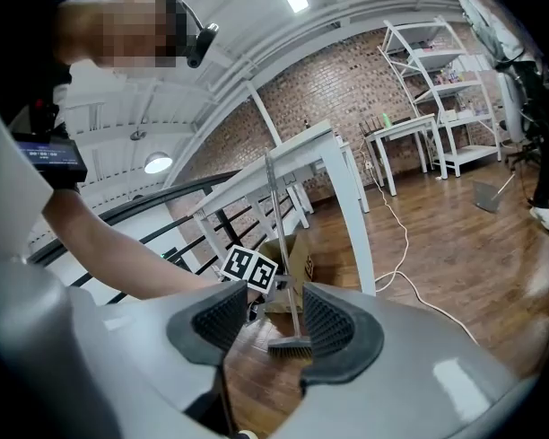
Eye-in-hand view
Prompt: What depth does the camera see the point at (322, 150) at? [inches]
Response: 11.6 inches

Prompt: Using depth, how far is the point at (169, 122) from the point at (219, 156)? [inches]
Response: 52.0 inches

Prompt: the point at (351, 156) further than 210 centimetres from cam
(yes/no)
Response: no

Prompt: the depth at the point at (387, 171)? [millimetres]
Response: 1147 millimetres

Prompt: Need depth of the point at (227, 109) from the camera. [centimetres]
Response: 209.5 centimetres

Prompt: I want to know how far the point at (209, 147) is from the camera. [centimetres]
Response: 270.6 centimetres

